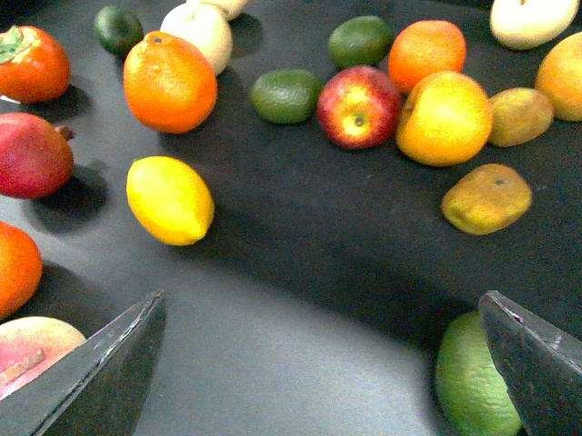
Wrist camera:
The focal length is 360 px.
The estimated depth of the smooth bright yellow oval lemon near [170, 199] from the camera is 0.287 metres.
The estimated depth of the dark flat shelf tier near [300, 381] from the camera is 0.260 metres.
The estimated depth of the round orange near [170, 80] from the camera is 0.340 metres.
The estimated depth of point [520, 200] from the camera is 0.297 metres.
The estimated depth of point [300, 170] from the camera is 0.374 metres.
The estimated depth of point [239, 94] from the camera is 0.443 metres.
Comparing how far point [347, 355] and point [226, 128] are from the camera, the farther is point [226, 128].
